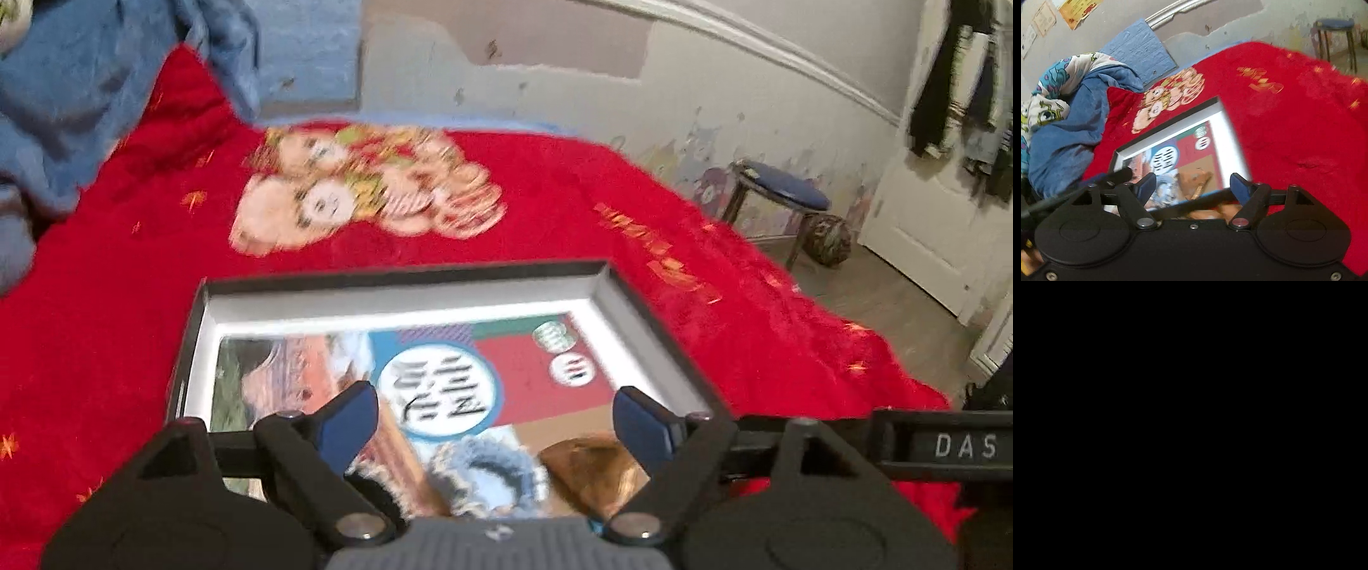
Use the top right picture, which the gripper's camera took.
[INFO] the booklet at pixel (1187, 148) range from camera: 32 centimeters
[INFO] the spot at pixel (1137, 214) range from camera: 6 centimeters
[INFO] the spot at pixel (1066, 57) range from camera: 77 centimeters
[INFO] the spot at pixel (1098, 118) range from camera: 68 centimeters
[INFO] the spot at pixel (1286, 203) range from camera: 6 centimeters
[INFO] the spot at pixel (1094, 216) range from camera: 5 centimeters
